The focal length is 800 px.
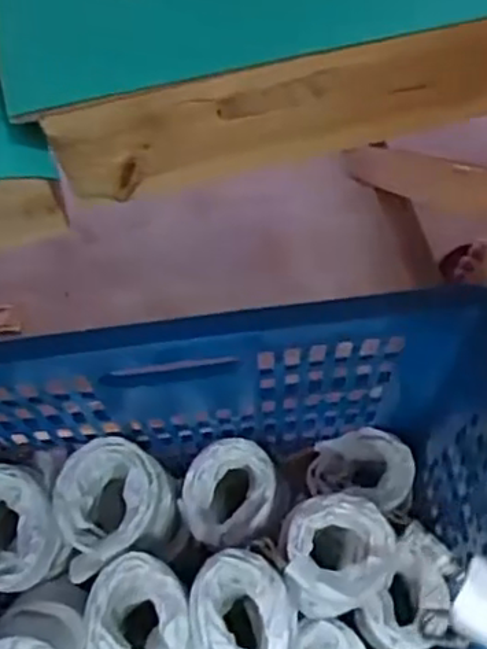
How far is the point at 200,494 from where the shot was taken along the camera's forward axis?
76.3 cm

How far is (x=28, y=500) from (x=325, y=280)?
1.609 feet

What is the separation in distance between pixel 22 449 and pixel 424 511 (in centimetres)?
40.9

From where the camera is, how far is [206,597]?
0.686m

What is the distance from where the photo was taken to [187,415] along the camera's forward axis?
0.727m

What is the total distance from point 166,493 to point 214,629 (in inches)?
5.72

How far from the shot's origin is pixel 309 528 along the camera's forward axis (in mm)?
711

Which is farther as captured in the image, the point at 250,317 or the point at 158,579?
the point at 158,579

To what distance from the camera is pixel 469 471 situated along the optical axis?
2.115ft

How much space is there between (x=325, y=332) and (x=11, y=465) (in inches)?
13.15

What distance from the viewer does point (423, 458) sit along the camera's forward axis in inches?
32.06

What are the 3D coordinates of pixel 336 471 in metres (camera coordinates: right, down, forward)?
(0.098, 0.154, 0.844)

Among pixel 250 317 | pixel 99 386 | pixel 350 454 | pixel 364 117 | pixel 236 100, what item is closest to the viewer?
pixel 236 100

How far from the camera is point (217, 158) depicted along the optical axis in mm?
306

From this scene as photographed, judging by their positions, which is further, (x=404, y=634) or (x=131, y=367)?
(x=404, y=634)

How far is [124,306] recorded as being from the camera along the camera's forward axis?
3.308ft

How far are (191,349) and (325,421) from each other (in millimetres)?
279

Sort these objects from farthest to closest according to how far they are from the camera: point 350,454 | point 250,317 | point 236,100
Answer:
1. point 350,454
2. point 250,317
3. point 236,100

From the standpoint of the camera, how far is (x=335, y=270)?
1.026 metres

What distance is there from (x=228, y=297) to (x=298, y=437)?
0.265 metres

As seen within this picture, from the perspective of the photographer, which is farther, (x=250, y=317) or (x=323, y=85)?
(x=250, y=317)

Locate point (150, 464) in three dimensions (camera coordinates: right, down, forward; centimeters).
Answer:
(-8.6, 12.9, 74.2)

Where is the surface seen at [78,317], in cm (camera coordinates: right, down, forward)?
(-20.2, -0.9, 99.5)
